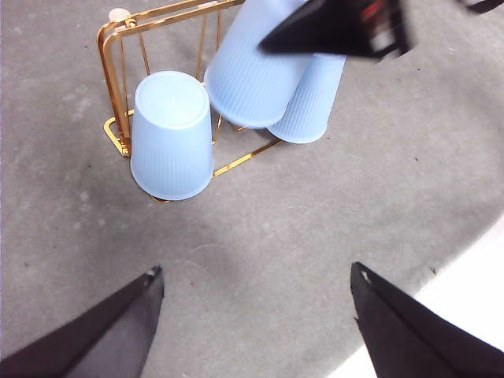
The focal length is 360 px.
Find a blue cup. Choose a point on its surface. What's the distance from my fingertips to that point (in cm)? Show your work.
Where the fingertips would meet: at (260, 275), depth ≈ 12.3 cm
Blue cup: at (172, 163), depth ≈ 30.6 cm
Forward = object depth - fingertip depth = 30.6 - 12.3 = 18.3 cm
Right of the fingertips ≈ -7.4 cm
Down from the fingertips ≈ -5.2 cm
Total distance = sqrt(forward^2 + right^2 + down^2) = sqrt(18.3^2 + (-7.4)^2 + (-5.2)^2) = 20.4 cm
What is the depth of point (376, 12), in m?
0.222
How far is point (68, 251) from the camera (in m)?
0.355
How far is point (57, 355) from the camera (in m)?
0.074
